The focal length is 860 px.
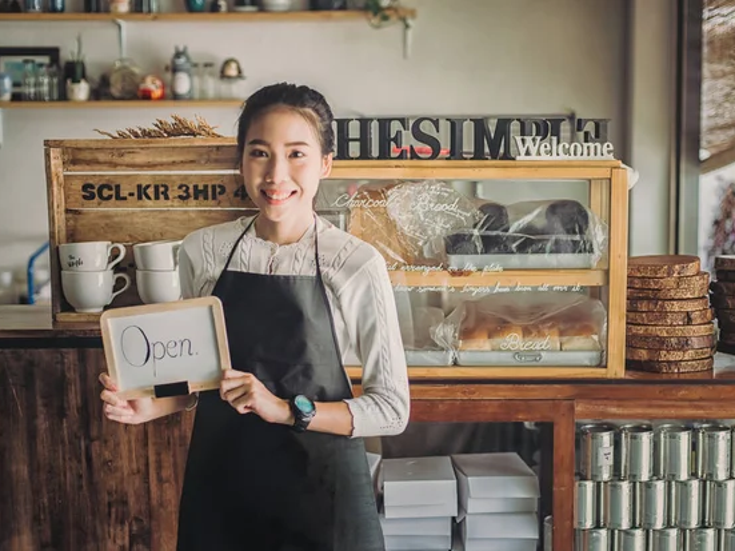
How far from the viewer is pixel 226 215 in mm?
1940

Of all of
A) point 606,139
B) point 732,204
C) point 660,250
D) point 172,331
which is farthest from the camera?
point 660,250

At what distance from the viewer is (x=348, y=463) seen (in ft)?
4.66

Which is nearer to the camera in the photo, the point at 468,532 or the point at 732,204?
the point at 468,532

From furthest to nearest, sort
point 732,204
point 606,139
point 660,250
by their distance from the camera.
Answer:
point 660,250, point 732,204, point 606,139

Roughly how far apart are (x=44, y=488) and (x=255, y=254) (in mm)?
832

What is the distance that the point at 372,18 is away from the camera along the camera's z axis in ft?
13.8

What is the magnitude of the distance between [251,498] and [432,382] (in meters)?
0.57

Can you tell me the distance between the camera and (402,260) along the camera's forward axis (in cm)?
186

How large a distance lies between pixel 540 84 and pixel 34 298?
271 cm

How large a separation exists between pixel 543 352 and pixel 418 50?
275cm

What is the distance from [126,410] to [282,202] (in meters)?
0.41

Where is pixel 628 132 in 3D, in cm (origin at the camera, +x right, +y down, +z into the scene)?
(126, -69, 414)

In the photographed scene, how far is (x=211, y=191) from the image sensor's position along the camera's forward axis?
76.1 inches

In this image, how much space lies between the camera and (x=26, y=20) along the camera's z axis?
426cm

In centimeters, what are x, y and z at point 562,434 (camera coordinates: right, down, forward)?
(42, 34, 185)

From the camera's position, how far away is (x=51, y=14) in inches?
163

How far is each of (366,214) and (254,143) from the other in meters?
0.51

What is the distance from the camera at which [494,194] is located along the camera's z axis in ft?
6.12

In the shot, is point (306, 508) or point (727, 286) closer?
point (306, 508)

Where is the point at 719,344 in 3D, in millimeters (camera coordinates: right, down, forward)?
(818, 161, 1996)

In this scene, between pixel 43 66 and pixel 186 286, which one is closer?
pixel 186 286

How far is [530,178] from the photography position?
5.94ft
